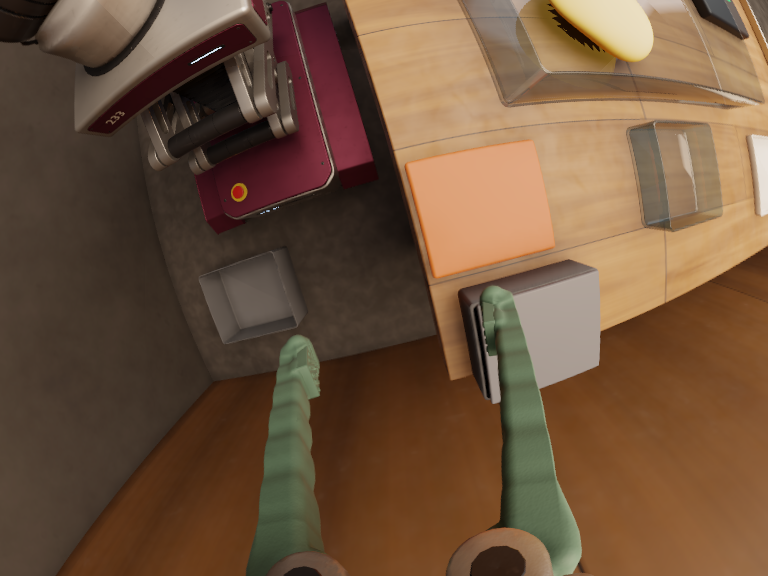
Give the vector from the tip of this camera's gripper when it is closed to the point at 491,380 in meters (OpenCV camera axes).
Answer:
(0.087, 0.057, 0.076)

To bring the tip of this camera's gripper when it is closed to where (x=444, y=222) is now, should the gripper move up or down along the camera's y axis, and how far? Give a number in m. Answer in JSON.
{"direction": "up", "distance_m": 0.083}

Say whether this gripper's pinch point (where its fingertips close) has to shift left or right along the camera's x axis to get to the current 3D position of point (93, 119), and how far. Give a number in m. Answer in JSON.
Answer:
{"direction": "left", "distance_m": 0.387}

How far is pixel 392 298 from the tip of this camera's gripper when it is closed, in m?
0.869

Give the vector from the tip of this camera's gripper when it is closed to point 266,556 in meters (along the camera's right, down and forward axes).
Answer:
(-0.032, 0.033, -0.128)

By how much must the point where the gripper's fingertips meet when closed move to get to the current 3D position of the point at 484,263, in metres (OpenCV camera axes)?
(0.086, -0.047, 0.101)

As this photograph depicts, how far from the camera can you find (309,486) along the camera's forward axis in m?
0.075

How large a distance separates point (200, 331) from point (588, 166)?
4.318 ft

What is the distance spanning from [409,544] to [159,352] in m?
1.014

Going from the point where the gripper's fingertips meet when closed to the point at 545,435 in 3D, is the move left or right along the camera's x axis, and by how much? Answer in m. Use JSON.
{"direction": "right", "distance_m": 0.032}

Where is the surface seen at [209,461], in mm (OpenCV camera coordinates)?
(-463, 460, 625)

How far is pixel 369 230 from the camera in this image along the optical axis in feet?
3.227

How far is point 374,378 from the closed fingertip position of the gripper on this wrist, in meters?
0.760

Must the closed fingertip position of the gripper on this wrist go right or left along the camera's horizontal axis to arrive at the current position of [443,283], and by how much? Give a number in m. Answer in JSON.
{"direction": "right", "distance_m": 0.049}

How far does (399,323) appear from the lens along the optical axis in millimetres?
1062

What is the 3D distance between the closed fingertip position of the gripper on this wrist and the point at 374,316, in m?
0.890

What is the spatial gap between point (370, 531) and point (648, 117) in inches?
28.10

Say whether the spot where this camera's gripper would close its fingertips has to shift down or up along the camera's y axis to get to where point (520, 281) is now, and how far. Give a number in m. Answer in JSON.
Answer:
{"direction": "up", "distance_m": 0.030}

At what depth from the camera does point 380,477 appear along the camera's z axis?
0.506 m

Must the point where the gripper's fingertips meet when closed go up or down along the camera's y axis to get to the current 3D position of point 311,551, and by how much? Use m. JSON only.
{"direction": "down", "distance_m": 0.028}
